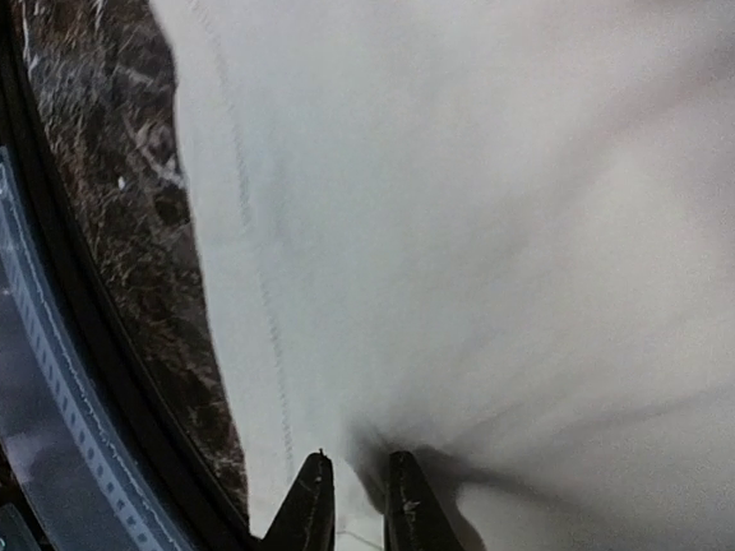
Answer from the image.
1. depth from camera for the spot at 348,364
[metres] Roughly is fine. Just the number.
0.10
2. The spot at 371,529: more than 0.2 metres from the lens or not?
No
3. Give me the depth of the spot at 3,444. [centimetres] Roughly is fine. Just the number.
42
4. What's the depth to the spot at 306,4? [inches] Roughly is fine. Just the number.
3
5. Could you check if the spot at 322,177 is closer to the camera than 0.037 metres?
No
